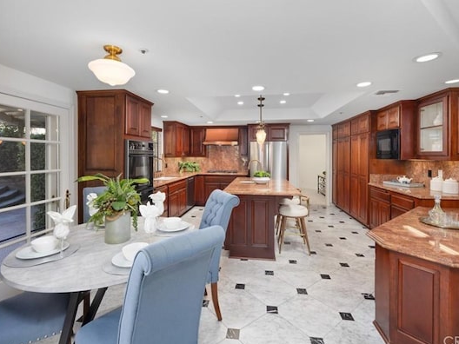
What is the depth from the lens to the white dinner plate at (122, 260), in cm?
134.9
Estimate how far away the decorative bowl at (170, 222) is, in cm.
199.0
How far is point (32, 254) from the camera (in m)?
1.45
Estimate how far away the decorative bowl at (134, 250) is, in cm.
142.0
